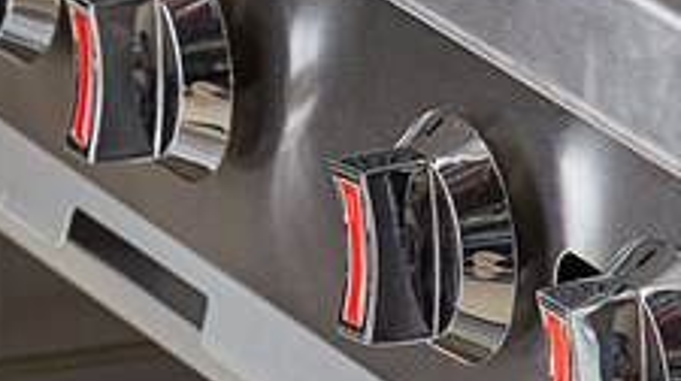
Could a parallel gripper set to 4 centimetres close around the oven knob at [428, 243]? no
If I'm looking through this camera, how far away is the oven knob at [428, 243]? 129.8 centimetres
